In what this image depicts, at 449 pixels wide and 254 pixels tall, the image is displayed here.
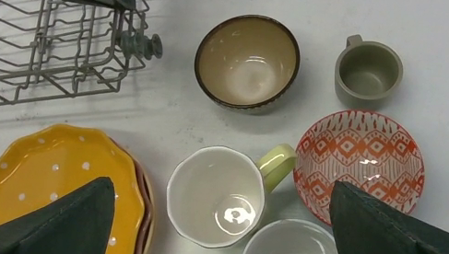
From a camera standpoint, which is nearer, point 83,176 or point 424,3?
point 83,176

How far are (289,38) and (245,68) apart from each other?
0.237 feet

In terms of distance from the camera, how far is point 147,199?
39.5cm

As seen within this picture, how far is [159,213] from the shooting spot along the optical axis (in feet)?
1.454

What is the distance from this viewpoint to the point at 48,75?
1.748 ft

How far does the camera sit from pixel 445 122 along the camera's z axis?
1.386ft

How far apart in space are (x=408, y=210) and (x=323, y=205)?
78 millimetres

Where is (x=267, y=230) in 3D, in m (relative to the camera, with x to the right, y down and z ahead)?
(0.034, 0.082, 0.314)

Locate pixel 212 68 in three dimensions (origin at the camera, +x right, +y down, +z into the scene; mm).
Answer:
(-13, -66, 453)

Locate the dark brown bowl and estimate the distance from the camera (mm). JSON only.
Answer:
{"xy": [247, 62], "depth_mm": 477}

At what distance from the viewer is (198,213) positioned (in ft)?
1.156

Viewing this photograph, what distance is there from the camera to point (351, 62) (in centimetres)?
42.9

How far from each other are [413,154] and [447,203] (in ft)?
0.248

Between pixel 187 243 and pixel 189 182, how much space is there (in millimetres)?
112

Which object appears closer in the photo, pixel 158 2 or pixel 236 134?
pixel 236 134

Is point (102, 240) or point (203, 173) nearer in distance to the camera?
point (102, 240)

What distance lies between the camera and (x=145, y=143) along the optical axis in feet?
1.565

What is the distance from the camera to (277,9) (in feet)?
1.676
